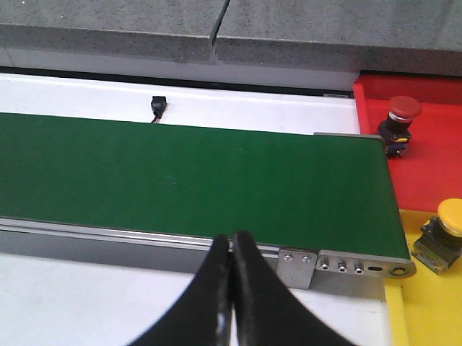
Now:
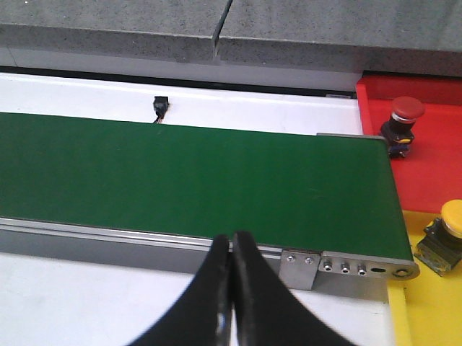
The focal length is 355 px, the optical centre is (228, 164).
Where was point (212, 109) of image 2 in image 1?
[210, 108]
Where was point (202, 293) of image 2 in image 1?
on the gripper
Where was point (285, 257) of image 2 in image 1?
[282, 256]
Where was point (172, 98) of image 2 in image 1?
[170, 98]
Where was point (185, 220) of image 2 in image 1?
[183, 220]
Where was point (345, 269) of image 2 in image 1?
[342, 268]
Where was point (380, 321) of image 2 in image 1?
[377, 320]
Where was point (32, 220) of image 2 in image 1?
[30, 220]
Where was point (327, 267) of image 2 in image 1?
[324, 266]
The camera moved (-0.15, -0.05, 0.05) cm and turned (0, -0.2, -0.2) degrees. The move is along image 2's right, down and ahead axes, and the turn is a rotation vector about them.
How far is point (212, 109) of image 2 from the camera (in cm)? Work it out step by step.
Match in image 1: (210, 108)
Lens distortion: small
Corrected for the turn = (210, 108) rotated by (0, 0.2, 0.2) degrees = (211, 108)
Shift in x = 211 - 212 = -1 px, too small to triangulate
Depth ≈ 55.5 cm
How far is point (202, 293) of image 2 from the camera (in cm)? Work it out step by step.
Match in image 1: it moves with the camera, so can't triangulate
Depth ≈ 7.8 cm
